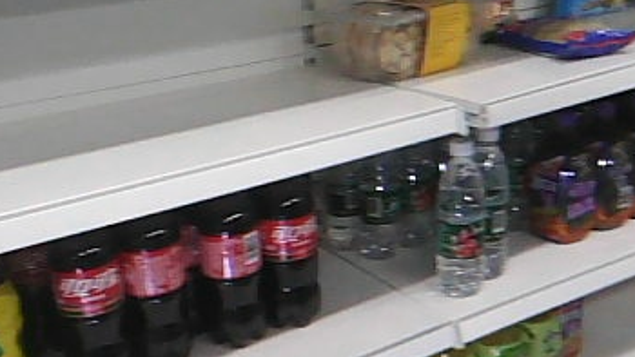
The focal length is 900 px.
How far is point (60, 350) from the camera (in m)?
1.111
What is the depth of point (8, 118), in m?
1.117
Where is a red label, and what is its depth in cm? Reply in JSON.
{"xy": [291, 240], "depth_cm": 112.3}
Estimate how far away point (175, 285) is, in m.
1.050
